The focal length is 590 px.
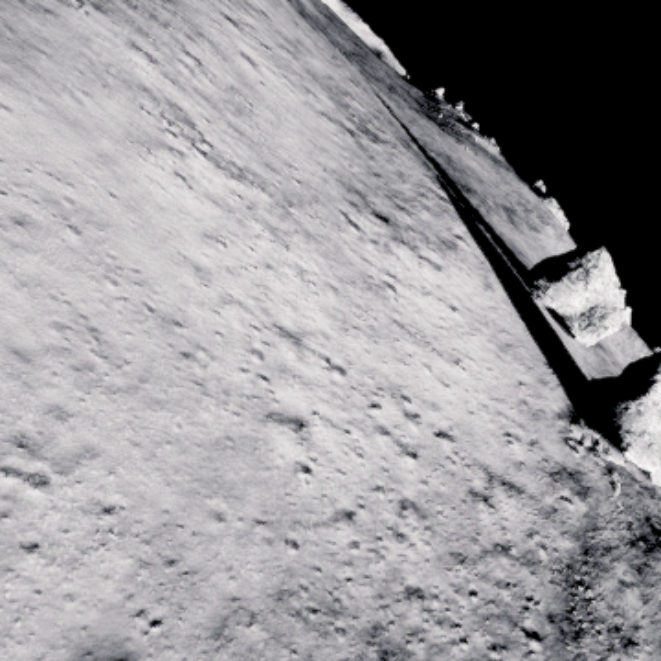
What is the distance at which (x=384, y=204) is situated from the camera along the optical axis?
101 feet

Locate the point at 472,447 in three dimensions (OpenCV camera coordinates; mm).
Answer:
(5838, 4606, 23886)

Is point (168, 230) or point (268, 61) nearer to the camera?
point (168, 230)

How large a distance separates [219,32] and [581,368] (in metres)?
32.3

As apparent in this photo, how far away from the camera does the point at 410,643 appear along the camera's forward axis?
15.6 meters

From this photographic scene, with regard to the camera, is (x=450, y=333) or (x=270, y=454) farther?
(x=450, y=333)

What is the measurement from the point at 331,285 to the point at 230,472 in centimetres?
996

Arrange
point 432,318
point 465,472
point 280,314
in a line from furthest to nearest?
point 432,318 > point 465,472 > point 280,314

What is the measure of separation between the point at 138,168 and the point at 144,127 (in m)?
1.96

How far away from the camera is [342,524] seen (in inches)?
635

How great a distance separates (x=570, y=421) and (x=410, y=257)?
1311cm

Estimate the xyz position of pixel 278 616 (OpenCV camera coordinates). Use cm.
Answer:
(-103, 589, 1293)

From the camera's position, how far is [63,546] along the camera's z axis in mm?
10098

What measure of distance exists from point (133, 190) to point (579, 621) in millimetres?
21176

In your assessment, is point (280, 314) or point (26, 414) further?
point (280, 314)

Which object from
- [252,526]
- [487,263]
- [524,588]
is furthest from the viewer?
[487,263]

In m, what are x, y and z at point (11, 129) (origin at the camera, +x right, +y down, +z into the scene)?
(-7.11, -4.58, 13.41)

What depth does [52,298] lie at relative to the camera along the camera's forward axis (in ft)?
40.1

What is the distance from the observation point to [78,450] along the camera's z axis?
36.6ft

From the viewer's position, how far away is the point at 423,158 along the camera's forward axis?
50.1 metres

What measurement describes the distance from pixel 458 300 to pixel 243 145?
1485 cm

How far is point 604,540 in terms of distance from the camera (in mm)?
26819
